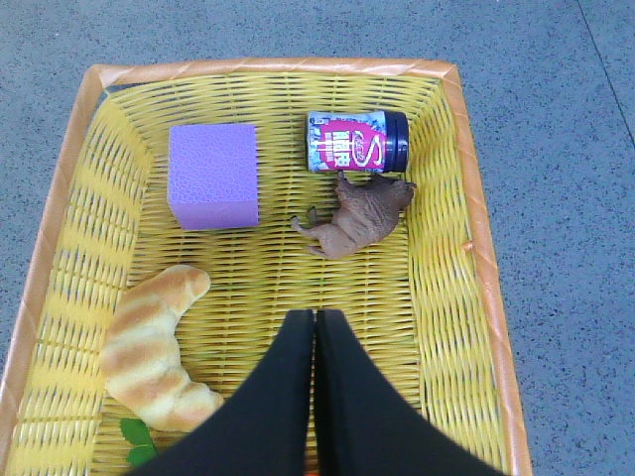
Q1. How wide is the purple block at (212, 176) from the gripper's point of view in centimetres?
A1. Around 6.0 cm

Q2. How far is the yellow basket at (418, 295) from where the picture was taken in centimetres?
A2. Around 36.2 cm

